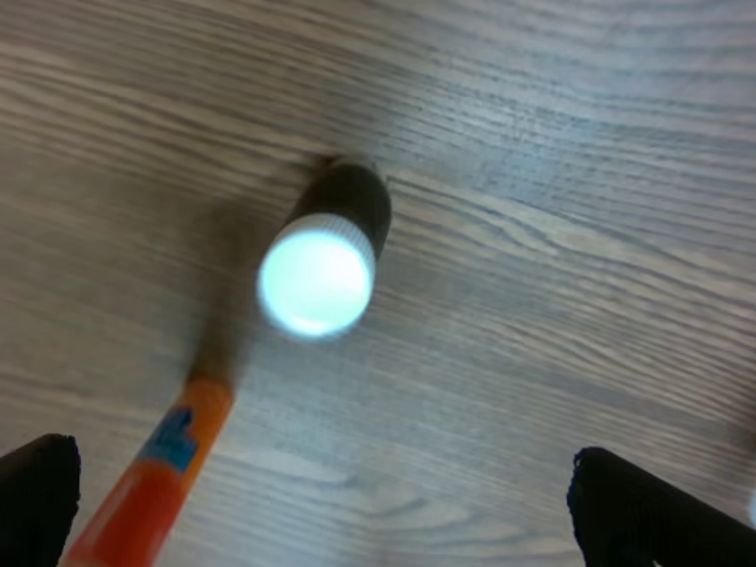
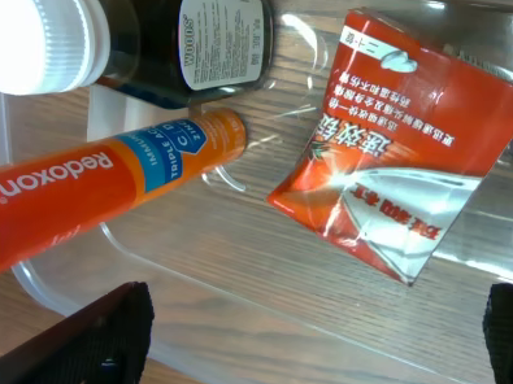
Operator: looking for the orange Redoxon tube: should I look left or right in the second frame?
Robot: left
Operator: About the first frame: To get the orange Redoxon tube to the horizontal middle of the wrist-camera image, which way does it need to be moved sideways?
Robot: right
